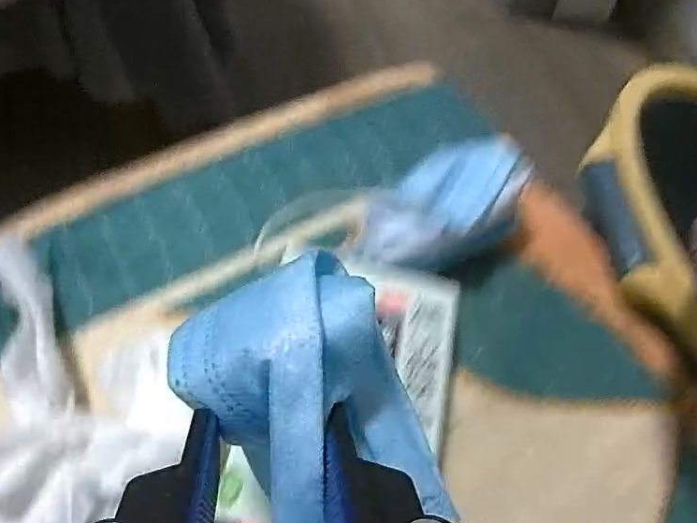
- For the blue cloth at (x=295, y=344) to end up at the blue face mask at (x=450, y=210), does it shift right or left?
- right
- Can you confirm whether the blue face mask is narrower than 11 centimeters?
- yes
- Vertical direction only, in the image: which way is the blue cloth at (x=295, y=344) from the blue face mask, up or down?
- down
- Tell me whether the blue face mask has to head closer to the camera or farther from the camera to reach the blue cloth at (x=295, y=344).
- closer
